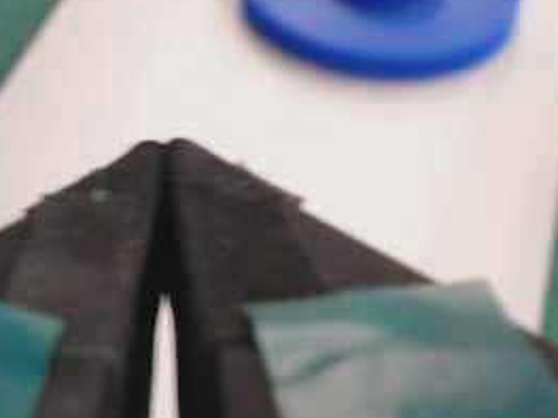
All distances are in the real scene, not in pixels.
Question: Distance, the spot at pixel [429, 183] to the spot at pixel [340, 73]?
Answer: Around 71 mm, point to point.

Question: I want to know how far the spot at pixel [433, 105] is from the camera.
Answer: Roughly 546 mm from the viewpoint.

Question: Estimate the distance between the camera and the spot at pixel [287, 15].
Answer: Somewhere near 557 mm.

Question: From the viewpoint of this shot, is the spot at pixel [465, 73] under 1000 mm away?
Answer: yes

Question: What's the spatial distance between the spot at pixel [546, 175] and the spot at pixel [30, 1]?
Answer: Just about 228 mm.

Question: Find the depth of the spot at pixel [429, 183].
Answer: Maybe 509 mm.

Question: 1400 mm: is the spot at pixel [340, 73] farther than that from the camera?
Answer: no

